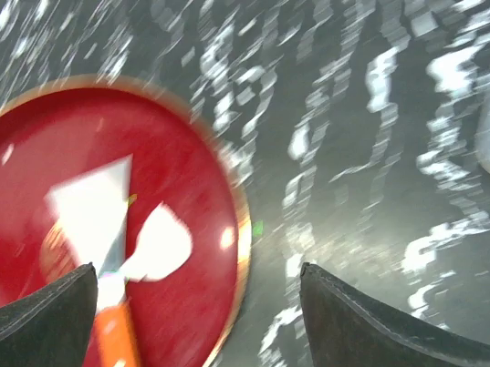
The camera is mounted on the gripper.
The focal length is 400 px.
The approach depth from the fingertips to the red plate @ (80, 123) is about 21 cm.
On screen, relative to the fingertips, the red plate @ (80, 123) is higher.
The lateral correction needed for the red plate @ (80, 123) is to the left.
